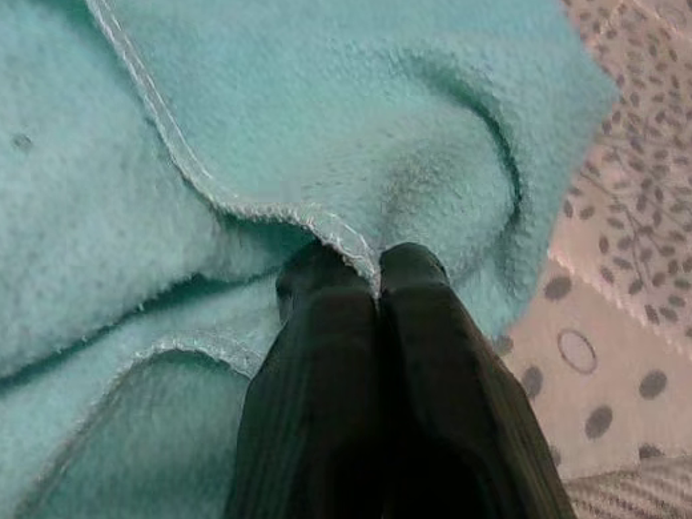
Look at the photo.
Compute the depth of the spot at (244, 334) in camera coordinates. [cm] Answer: 8.7 cm
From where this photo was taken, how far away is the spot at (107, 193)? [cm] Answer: 8.2 cm
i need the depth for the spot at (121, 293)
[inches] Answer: 3.2 in
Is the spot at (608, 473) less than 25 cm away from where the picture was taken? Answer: Yes
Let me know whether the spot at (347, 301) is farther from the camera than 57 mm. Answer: Yes
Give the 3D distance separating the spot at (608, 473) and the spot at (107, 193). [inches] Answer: 4.4 in
